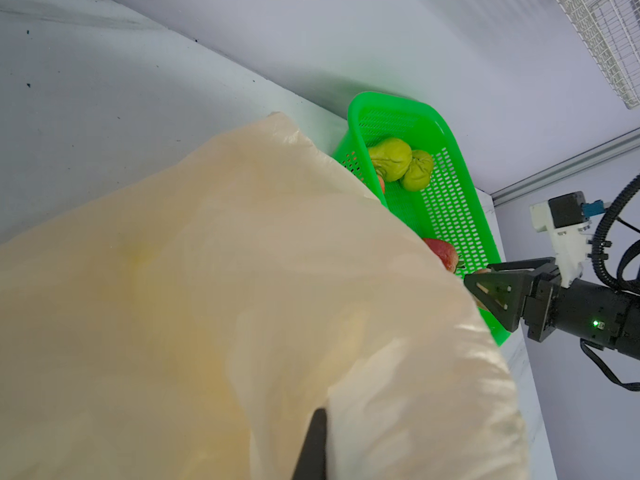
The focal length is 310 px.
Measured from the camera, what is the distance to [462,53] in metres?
0.466

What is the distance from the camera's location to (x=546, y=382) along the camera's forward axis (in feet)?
2.344

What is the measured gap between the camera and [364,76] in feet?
1.619

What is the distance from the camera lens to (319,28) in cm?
42.2

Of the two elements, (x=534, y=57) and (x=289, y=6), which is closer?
(x=289, y=6)

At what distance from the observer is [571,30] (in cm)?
44.1

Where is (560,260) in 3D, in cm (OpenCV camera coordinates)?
(25.5, 2.1, 32.4)

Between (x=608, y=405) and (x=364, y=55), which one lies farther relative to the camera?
(x=608, y=405)

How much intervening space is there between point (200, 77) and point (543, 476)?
0.879 m

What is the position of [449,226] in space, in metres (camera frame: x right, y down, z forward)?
(0.235, -0.023, 0.564)

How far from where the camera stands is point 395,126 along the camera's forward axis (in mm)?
517

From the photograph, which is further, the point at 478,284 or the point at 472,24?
the point at 472,24

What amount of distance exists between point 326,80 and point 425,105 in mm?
169

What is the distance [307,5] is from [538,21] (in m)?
0.316

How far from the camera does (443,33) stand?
43.8 centimetres

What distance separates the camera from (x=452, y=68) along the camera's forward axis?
48.9cm

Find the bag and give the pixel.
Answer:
(183, 312)

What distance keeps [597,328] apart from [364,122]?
1.181 feet
